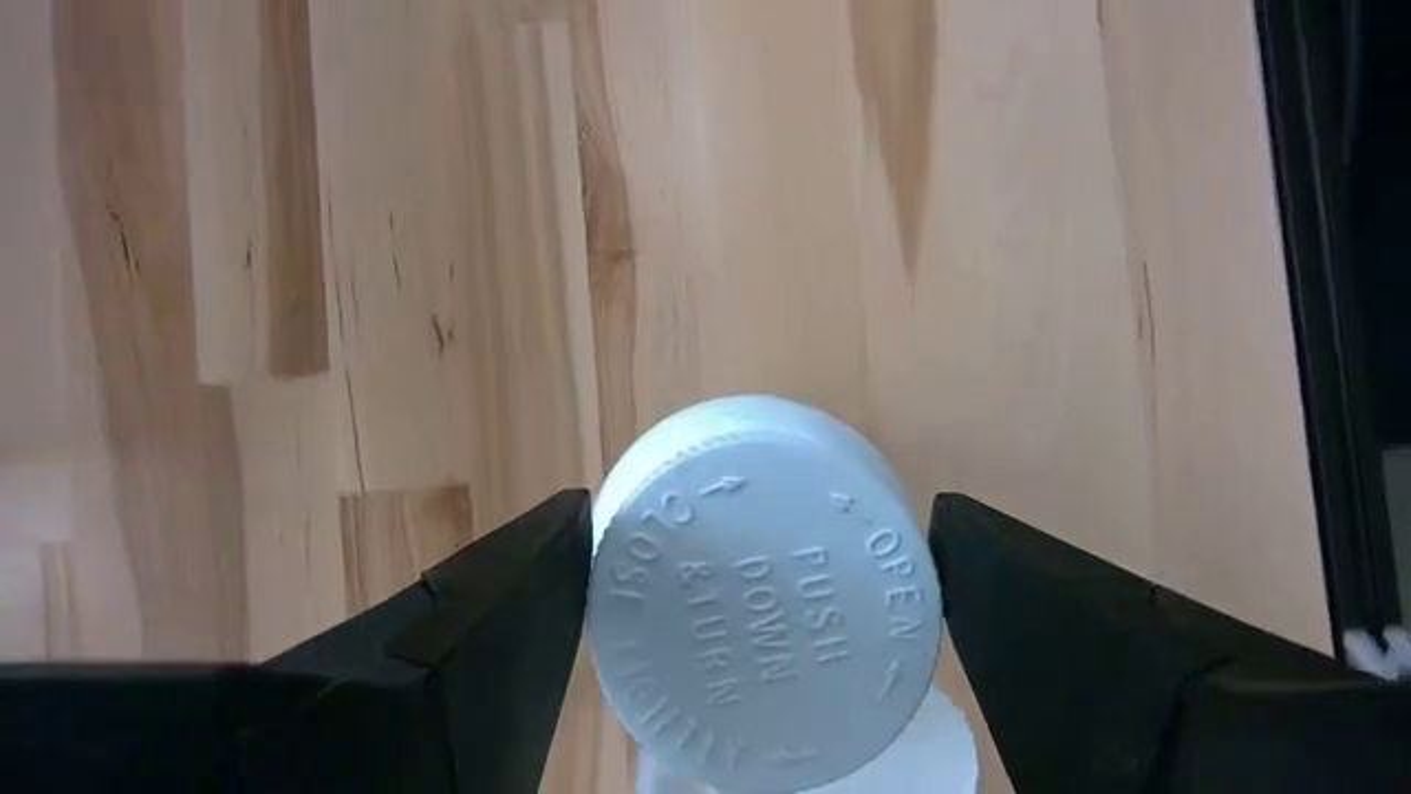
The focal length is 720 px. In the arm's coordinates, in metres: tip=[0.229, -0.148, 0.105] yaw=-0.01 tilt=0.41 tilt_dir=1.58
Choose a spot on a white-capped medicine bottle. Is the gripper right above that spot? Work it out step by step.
White-capped medicine bottle: at (759, 596)
Where the gripper would land: (776, 528)
Error right in the picture: about -0.004 m
Error up in the picture: about -0.008 m
Picture right, in the arm's axes = (cos(yaw), sin(yaw)) = (cos(-0.01), sin(-0.01)) = (1.000, -0.010)
Picture up, in the arm's axes = (-sin(yaw), cos(yaw)) = (0.010, 1.000)
Move = error right * picture right + error up * picture up = -0.004 * (1.000, -0.010) + (-0.008) * (0.010, 1.000) = (-0.004, -0.008) m
New position = tip + move = (0.229, -0.148) + (-0.004, -0.008) = (0.225, -0.156) m
Length of the move = sqrt((-0.004)^2 + (-0.008)^2) = 0.009 m
Lined up (within 0.02 m)? 0.009 < 0.02, so yes
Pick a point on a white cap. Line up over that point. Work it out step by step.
White cap: at (660, 530)
Where the gripper would land: (776, 528)
Error right in the picture: about -0.017 m
Error up in the picture: about 0.002 m
Picture right, in the arm's axes = (cos(yaw), sin(yaw)) = (cos(-0.01), sin(-0.01)) = (1.000, -0.010)
Picture up, in the arm's axes = (-sin(yaw), cos(yaw)) = (0.010, 1.000)
Move = error right * picture right + error up * picture up = -0.017 * (1.000, -0.010) + 0.002 * (0.010, 1.000) = (-0.017, 0.002) m
New position = tip + move = (0.229, -0.148) + (-0.017, 0.002) = (0.212, -0.146) m
Length of the move = sqrt((-0.017)^2 + 0.002^2) = 0.017 m
Lined up before the move (within 0.02 m)? 0.017 < 0.02, so yes
